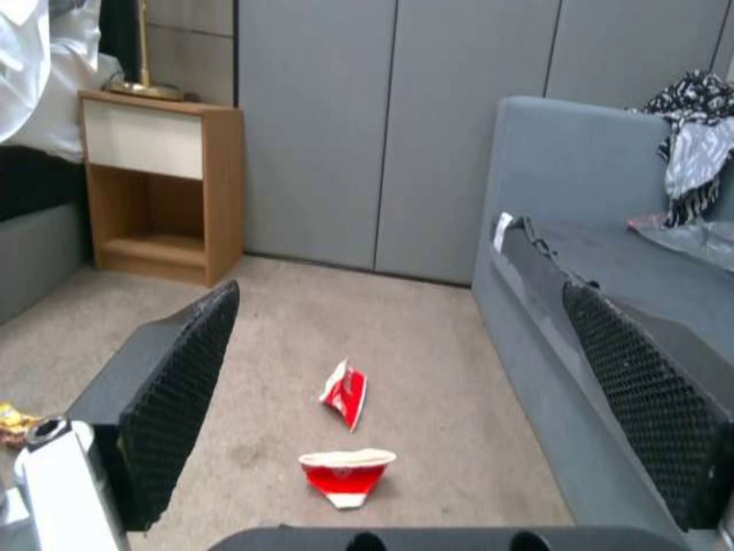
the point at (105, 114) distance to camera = 1.2 m
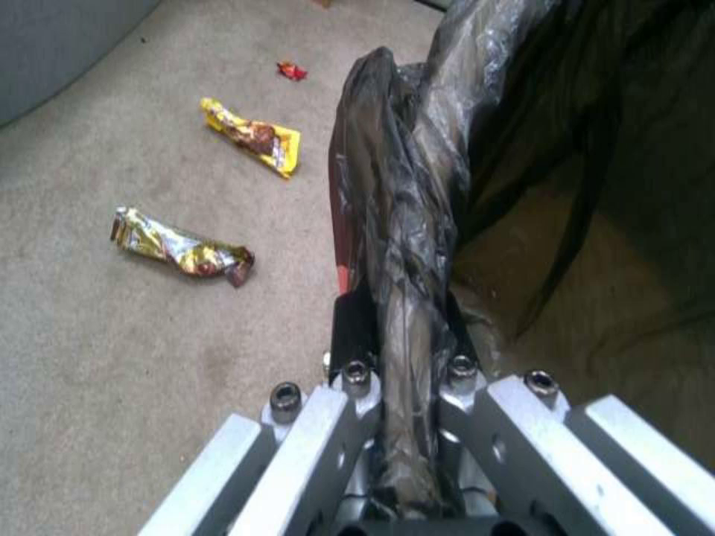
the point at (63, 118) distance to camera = 0.6 m
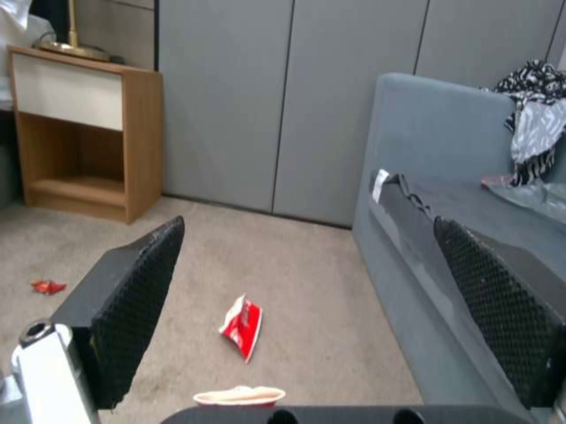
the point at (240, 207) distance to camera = 1.5 m
